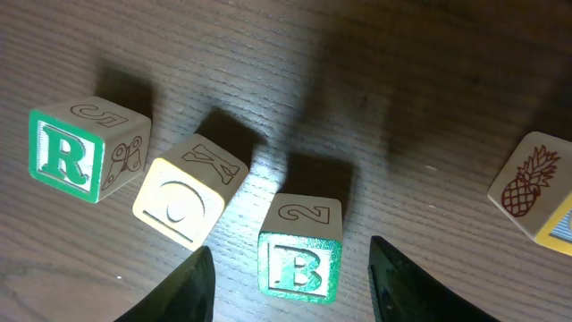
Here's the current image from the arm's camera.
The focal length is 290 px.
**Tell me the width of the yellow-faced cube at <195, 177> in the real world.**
~2.9 cm

